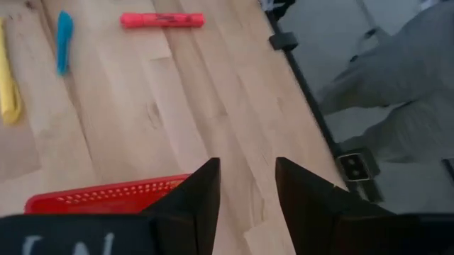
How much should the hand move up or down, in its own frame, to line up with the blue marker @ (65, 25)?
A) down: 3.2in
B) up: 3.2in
B
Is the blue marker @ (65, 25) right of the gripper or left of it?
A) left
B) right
A
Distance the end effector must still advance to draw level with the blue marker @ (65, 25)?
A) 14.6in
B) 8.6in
B
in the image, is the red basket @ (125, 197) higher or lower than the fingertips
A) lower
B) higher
A
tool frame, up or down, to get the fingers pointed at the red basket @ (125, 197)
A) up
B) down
B
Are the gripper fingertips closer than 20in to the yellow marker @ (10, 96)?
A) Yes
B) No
A
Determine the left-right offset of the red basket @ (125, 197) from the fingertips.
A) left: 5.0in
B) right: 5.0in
A
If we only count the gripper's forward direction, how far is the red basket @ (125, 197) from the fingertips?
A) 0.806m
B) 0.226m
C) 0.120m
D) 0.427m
C
